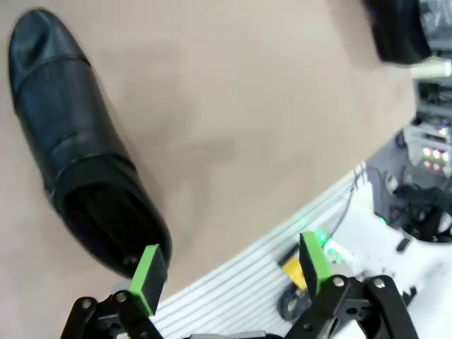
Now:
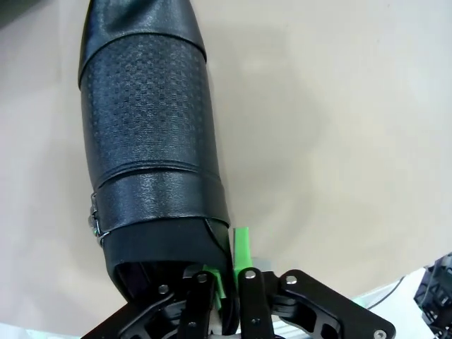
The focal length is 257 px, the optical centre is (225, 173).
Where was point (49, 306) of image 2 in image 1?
[47, 320]
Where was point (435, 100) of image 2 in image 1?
[287, 31]
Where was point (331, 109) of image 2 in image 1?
[192, 70]
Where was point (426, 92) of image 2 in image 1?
[275, 28]
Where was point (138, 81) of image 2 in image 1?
[50, 94]
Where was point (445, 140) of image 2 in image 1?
[312, 59]
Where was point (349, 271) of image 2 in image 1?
[272, 193]
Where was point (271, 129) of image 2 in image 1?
[152, 99]
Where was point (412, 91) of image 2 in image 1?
[260, 32]
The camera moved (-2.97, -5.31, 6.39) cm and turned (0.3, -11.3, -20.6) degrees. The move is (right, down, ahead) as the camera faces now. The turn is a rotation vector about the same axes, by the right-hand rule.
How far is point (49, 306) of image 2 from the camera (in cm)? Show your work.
Same point in image 1: (47, 320)
Lens distortion: too large to triangulate
Depth ≈ 23.9 cm
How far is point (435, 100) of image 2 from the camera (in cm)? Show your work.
Same point in image 1: (287, 31)
Lens distortion: too large to triangulate
Depth ≈ 19.4 cm
